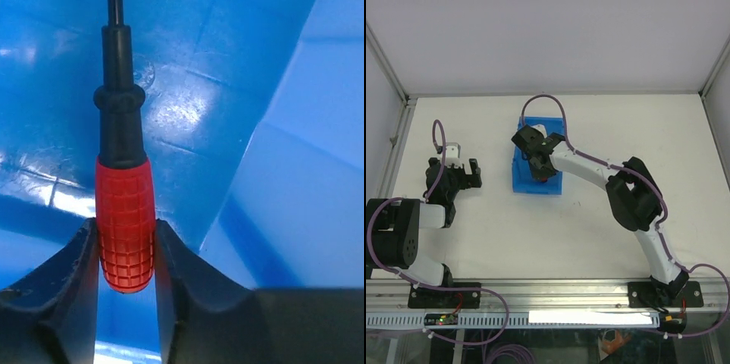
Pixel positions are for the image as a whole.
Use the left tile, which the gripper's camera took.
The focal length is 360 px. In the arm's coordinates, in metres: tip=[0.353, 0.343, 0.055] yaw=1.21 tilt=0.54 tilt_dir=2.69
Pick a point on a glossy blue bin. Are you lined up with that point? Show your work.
Glossy blue bin: at (359, 149)
Going straight down, the gripper lands at: (128, 227)
Gap right in the picture ~ 0.072 m
Gap up in the picture ~ 0.040 m
Picture right, in the arm's axes = (cos(yaw), sin(yaw)) = (cos(1.21), sin(1.21)) = (0.353, 0.936)
Picture up, in the arm's axes = (-sin(yaw), cos(yaw)) = (-0.936, 0.353)
Move = gap right * picture right + gap up * picture up = 0.072 * (0.353, 0.936) + 0.040 * (-0.936, 0.353) = (-0.012, 0.082) m
Target = tip + move = (0.353, 0.343) + (-0.012, 0.082) = (0.341, 0.425) m
Length of the move = sqrt((-0.012)**2 + 0.082**2) = 0.083 m
Lined up (within 0.02 m)? 0.083 >= 0.02, so no
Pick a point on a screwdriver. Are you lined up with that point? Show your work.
Screwdriver: at (121, 144)
Going straight down, the gripper lands at: (128, 227)
Gap right in the picture ~ -0.003 m
Gap up in the picture ~ 0.039 m
Picture right, in the arm's axes = (cos(yaw), sin(yaw)) = (cos(1.21), sin(1.21)) = (0.353, 0.936)
Picture up, in the arm's axes = (-sin(yaw), cos(yaw)) = (-0.936, 0.353)
Move = gap right * picture right + gap up * picture up = -0.003 * (0.353, 0.936) + 0.039 * (-0.936, 0.353) = (-0.038, 0.011) m
Target = tip + move = (0.353, 0.343) + (-0.038, 0.011) = (0.315, 0.354) m
Length of the move = sqrt((-0.038)**2 + 0.011**2) = 0.040 m
Lined up (within 0.02 m)? 0.040 >= 0.02, so no
